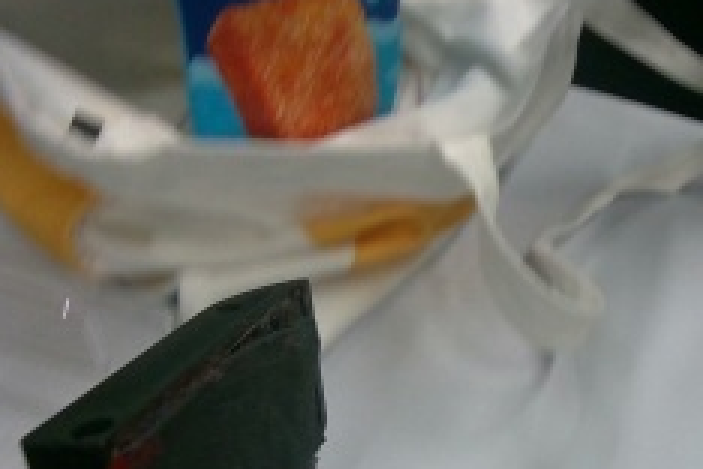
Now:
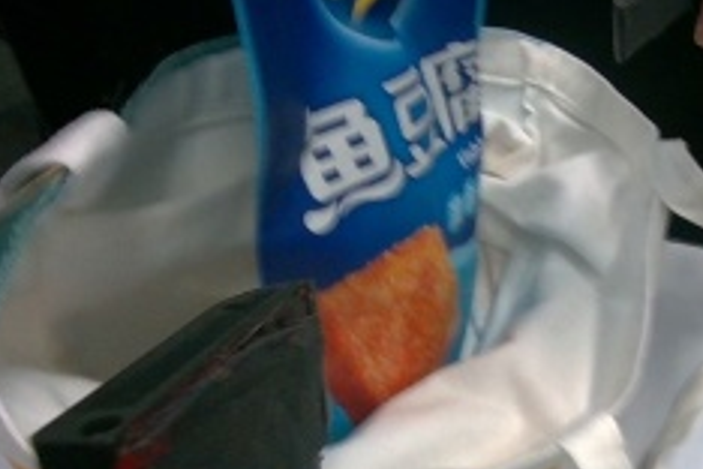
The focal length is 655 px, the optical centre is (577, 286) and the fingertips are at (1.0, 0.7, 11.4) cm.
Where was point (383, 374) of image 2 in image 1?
[295, 115]
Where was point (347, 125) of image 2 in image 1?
out of view
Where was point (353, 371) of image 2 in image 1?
[264, 101]
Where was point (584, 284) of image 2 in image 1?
[498, 92]
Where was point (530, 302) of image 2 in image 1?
[446, 99]
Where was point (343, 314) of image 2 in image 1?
[257, 40]
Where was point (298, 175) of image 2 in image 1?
out of view
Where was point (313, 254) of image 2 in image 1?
out of view
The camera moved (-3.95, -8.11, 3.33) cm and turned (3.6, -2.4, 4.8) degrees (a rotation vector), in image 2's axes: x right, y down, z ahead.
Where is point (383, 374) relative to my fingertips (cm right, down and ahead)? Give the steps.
In image 1: (295, 115)
Lens distortion: small
With the camera's turn undone = (295, 115) rotated by (-3.6, 2.4, -4.8) degrees = (319, 183)
Shift in y = 183 - 374 = -191 px
Pixels from centre = 183 - 286 = -103 px
Depth = (focal length * move down - pixels from centre * move ahead) / shift = (655 * (-8.11) - (-103) * 3.33) / (-191) = (-5312.05 - (-342.99)) / (-191) = -4969.06 / (-191) = 26.0 cm
Right of the camera = (x - centre x) * depth / focal length = (383 - 577) * 26.0 / 655 = -7.7 cm
Down from the camera = (y - centre y) * depth / focal length = (374 - 286) * 26.0 / 655 = 3.5 cm
Offset = (right, down, depth) - fingertips = (-7.7, 3.5, 26.0) - (1.0, 0.7, 11.4) = (-8.7, 2.8, 14.6) cm
Between the fingers? no
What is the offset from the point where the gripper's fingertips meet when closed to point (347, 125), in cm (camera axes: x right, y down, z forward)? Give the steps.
In image 1: out of view, so can't triangulate
Estimated depth ~ 21.4 cm
Right of the camera = (x - centre x) * depth / focal length = (347 - 577) * 21.4 / 655 = -7.5 cm
Down from the camera = (y - centre y) * depth / focal length = (125 - 286) * 21.4 / 655 = -5.3 cm
Offset = (right, down, depth) - fingertips = (-7.5, -5.3, 21.4) - (1.0, 0.7, 11.4) = (-8.5, -6.0, 10.0) cm
Between the fingers? no
